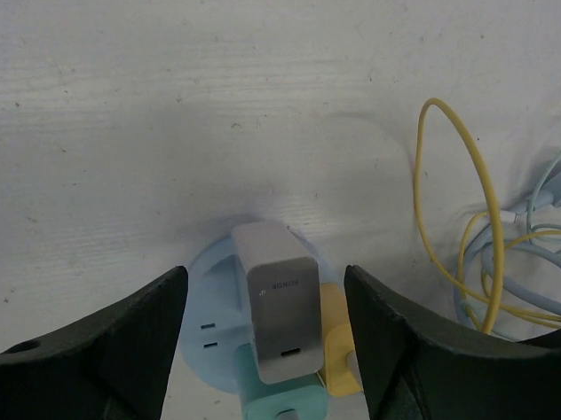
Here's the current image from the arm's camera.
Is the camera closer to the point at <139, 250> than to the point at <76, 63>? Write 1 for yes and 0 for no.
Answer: 0
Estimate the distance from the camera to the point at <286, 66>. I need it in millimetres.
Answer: Approximately 193 millimetres.
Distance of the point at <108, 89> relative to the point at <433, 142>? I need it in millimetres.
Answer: Estimated: 196 millimetres.
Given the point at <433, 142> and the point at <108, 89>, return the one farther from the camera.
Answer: The point at <433, 142>, by depth.
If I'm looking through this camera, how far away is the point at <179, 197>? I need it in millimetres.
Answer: I'd estimate 198 millimetres.
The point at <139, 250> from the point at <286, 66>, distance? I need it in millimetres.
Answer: The distance is about 134 millimetres.
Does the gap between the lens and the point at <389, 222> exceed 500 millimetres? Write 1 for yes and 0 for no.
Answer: 0
